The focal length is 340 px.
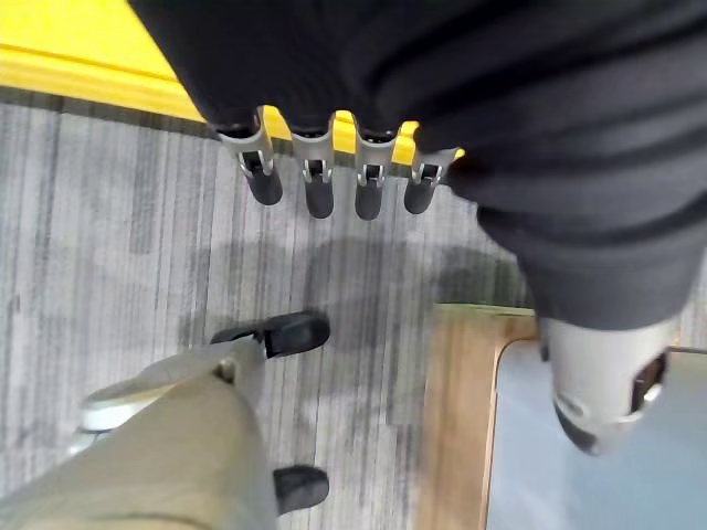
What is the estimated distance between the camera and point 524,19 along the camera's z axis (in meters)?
0.047

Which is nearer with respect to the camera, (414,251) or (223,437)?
(223,437)

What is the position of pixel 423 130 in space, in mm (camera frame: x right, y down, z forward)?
(13, -32, 72)

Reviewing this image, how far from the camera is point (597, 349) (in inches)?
2.90

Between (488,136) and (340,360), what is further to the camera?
(340,360)

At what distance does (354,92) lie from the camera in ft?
0.250

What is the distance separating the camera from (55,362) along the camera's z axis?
52.7 centimetres

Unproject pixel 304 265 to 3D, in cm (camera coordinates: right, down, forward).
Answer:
(-9.7, -3.3, 59.2)

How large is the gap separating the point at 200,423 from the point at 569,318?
0.614 ft

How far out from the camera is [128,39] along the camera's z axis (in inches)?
12.10

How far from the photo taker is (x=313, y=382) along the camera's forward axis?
605 mm

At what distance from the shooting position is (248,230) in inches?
22.47

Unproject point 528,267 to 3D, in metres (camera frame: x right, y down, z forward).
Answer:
(0.037, -0.004, 0.077)

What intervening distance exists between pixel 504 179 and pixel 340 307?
54.8cm

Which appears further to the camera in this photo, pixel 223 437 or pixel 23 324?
pixel 23 324

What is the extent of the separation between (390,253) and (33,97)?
58.7cm

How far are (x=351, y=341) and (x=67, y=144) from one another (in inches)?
20.98

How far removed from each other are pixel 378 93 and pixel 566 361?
73 millimetres

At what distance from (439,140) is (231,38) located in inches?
1.79

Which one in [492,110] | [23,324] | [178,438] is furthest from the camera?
[23,324]

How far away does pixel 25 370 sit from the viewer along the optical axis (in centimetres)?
51.8

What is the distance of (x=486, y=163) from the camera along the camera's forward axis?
6.7cm

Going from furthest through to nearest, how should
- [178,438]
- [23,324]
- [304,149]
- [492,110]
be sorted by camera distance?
1. [23,324]
2. [178,438]
3. [304,149]
4. [492,110]
